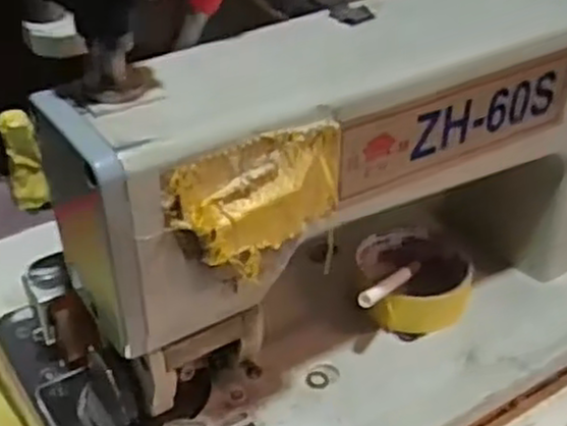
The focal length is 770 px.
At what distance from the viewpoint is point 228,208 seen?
0.35 meters

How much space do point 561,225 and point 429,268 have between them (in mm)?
96

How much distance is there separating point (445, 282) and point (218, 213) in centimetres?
26.5

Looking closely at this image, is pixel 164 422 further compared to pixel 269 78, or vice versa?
pixel 164 422

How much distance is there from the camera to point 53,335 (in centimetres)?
47.3

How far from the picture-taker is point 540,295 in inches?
21.71

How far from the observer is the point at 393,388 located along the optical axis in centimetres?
48.1

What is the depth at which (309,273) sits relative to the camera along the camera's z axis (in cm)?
57.8

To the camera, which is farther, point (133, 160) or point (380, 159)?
point (380, 159)

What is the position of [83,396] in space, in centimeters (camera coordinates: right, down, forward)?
(-12.4, 11.4, 47.0)

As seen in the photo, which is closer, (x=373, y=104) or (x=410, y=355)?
(x=373, y=104)

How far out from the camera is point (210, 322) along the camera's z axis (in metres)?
0.40

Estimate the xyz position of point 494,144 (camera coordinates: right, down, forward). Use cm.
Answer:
(12.1, -3.9, 45.1)

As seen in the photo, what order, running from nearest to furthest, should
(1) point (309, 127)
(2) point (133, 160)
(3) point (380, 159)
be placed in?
(2) point (133, 160) < (1) point (309, 127) < (3) point (380, 159)

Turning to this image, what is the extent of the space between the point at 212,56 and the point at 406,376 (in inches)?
9.32

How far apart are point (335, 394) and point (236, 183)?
0.19 metres

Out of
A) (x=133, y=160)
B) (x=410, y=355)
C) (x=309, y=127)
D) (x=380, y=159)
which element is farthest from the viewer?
(x=410, y=355)

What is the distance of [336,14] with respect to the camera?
429mm

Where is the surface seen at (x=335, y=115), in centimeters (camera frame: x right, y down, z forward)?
(2.4, -4.5, 36.8)

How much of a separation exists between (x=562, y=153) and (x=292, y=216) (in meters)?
0.22

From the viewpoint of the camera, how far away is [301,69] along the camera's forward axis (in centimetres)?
38.0

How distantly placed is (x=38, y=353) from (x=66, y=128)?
221mm

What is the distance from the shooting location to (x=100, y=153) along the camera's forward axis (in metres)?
0.32
